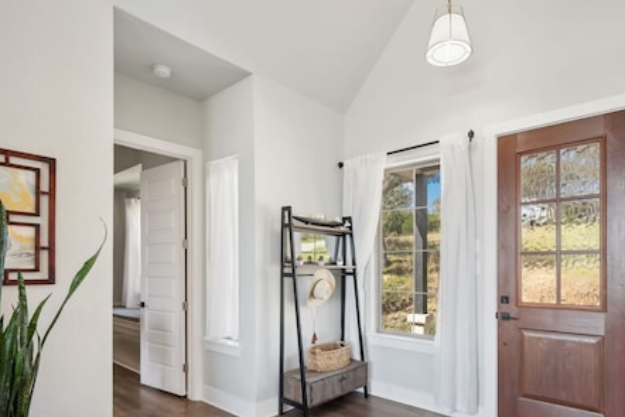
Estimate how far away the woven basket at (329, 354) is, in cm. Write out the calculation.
Opposite edges: (307, 359), (351, 354)
Physical size ≈ 37.9 cm
Apparent size = sqrt((351 - 307)^2 + (359 - 354)^2) = 44 px
Focal length ≈ 380 px
Depth = focal length * physical size / apparent size = 380 * 37.9 / 44 = 327.3 cm
